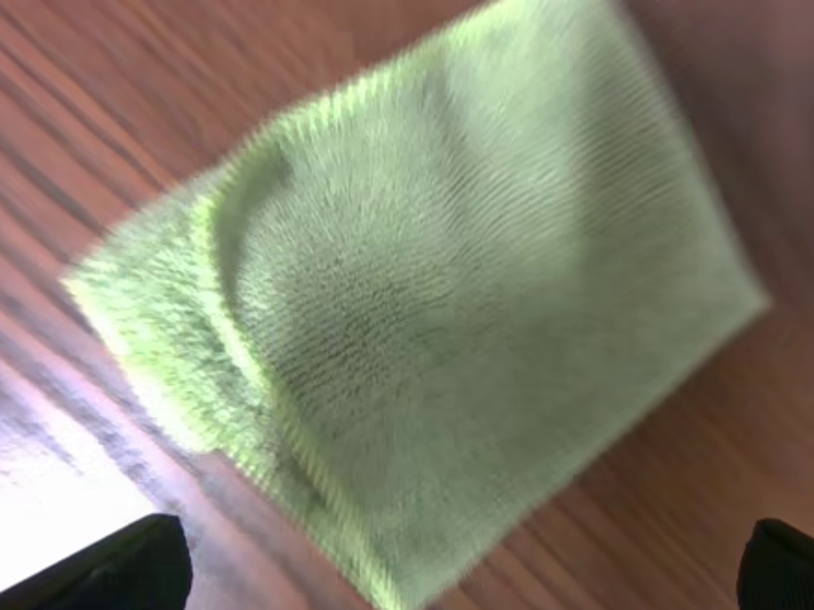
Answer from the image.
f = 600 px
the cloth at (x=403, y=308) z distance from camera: 14.4 centimetres
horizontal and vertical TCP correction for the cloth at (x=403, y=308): Left: 1.3 centimetres / up: 1.4 centimetres
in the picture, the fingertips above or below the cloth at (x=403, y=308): Below
